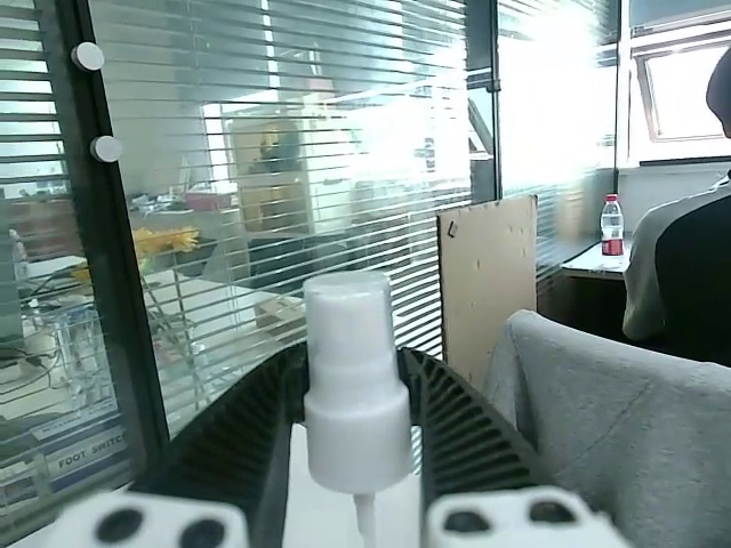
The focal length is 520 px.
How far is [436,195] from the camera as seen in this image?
3.258ft

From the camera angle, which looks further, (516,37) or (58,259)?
(516,37)

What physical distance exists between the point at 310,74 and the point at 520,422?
0.54 meters

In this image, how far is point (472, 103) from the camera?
3.379ft

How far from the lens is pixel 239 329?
71.5cm

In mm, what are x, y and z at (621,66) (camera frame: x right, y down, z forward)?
(739, -567, 1467)

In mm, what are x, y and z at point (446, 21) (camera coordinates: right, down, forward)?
(156, -449, 947)

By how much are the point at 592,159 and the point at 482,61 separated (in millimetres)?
565

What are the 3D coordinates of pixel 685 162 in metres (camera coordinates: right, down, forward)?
(0.881, -0.283, 1.405)

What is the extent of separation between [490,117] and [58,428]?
0.93m

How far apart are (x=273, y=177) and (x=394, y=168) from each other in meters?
0.26

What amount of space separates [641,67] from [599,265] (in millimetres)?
626

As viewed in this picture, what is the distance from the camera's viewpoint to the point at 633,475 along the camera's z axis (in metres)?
0.49

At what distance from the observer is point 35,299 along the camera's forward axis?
532 mm

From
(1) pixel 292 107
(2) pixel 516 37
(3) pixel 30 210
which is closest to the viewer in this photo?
(3) pixel 30 210

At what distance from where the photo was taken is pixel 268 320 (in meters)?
0.75

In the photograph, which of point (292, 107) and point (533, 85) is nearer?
point (292, 107)

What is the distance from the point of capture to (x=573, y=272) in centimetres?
128.0

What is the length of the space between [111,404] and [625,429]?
1.795 ft

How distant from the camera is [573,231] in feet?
4.56

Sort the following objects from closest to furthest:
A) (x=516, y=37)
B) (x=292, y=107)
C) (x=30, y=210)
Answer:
(x=30, y=210), (x=292, y=107), (x=516, y=37)

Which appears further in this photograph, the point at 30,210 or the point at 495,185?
the point at 495,185

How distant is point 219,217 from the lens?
2.199 ft
